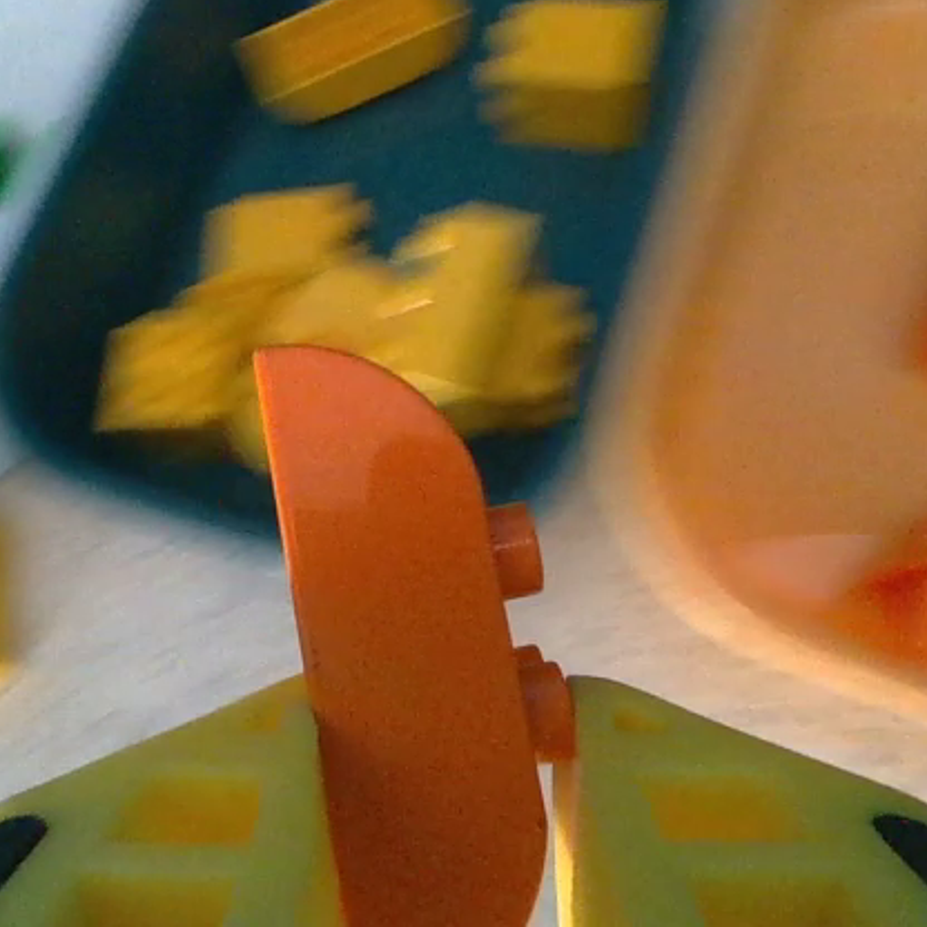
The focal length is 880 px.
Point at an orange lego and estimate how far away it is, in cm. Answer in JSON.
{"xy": [404, 638], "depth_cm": 7.9}
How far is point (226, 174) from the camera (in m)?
0.302
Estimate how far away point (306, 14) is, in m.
0.302
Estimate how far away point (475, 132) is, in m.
0.299
